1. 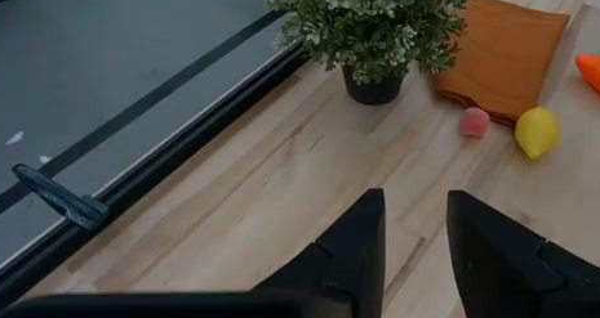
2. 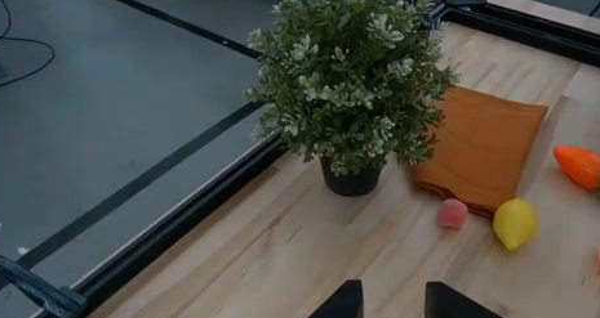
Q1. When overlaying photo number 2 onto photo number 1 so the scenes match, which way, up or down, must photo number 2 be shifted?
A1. up

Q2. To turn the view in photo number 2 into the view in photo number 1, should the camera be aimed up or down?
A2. down

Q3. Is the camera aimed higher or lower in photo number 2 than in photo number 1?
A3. higher

